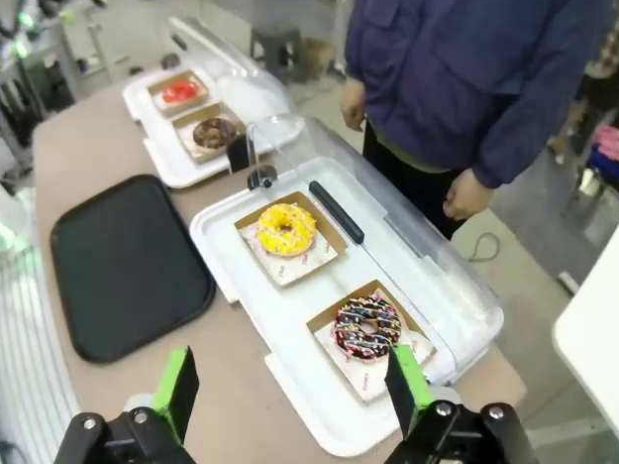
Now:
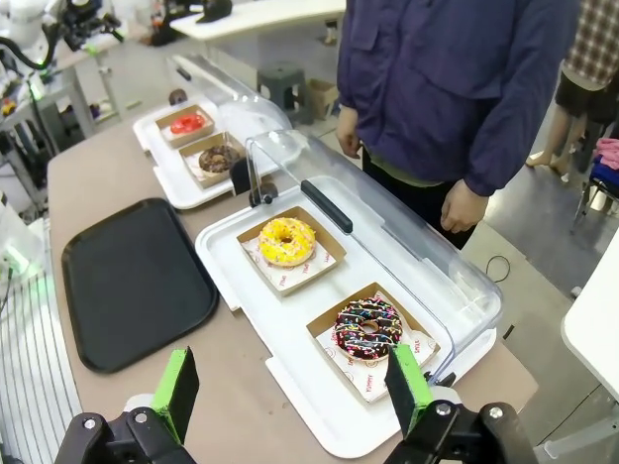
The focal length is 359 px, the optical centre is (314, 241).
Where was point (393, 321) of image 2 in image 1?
[393, 322]
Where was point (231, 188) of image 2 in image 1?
[227, 167]
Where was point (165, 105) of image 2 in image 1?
[157, 69]
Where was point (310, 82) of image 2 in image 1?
[306, 41]
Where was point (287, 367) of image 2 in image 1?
[286, 364]
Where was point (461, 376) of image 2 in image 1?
[458, 376]
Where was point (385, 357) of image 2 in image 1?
[384, 357]
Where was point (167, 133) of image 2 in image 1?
[159, 101]
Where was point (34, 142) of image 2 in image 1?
[19, 100]
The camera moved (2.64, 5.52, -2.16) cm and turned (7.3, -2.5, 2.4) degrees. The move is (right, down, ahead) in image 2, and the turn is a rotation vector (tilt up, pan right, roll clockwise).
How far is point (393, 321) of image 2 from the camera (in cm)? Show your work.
In image 1: (393, 322)
Lens distortion: small
Without the rotation = (393, 322) rotated by (-7.3, 2.5, -2.4) degrees = (417, 369)
Shift in y = 369 − 321 = 48 px
Pixels from centre = 369 − 241 = 128 px
Depth = (focal length × move down − pixels from centre × move ahead) ÷ shift = (359 × 5.52 − 128 × (-2.16)) ÷ 48 = (1981.68 − (-276.48)) ÷ 48 = 2258.16 ÷ 48 = 47.0 cm
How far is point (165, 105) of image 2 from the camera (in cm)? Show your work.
In image 1: (157, 69)
Lens distortion: too large to triangulate
Depth ≈ 96.5 cm
